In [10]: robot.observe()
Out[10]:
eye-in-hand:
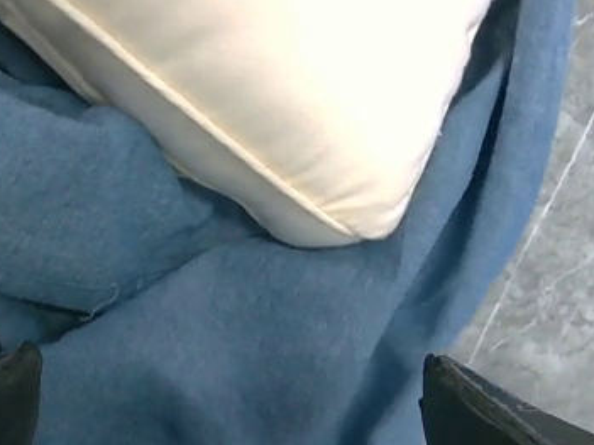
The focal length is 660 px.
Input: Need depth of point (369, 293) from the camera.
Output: about 20.8 cm
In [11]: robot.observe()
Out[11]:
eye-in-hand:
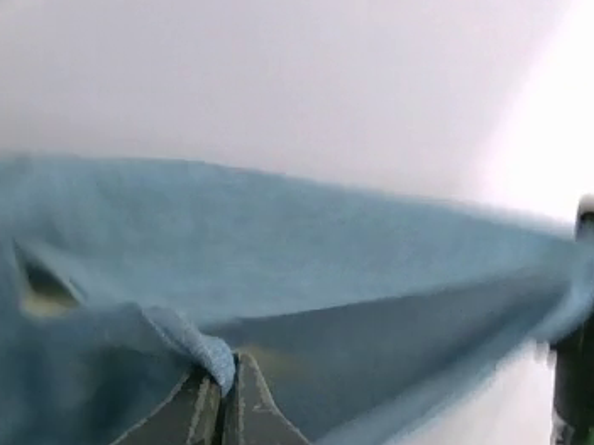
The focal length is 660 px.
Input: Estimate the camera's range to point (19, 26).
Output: about 75.6 cm
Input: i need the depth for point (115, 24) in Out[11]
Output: about 74.2 cm
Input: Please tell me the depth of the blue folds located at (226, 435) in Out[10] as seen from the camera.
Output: about 20.6 cm
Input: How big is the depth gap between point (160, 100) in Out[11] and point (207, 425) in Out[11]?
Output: about 65.6 cm
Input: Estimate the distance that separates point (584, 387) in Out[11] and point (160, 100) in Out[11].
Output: about 52.0 cm
